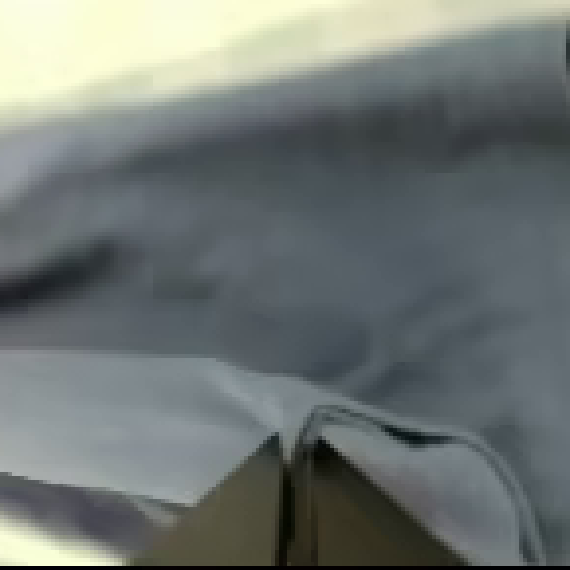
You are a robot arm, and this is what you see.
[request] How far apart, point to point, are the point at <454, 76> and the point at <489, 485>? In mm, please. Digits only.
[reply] 111
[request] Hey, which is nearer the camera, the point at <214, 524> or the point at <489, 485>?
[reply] point at <214, 524>
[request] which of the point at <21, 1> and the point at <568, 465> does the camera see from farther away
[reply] point at <21, 1>
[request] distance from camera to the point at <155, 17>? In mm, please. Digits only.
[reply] 317
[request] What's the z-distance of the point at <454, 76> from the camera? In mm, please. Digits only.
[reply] 237
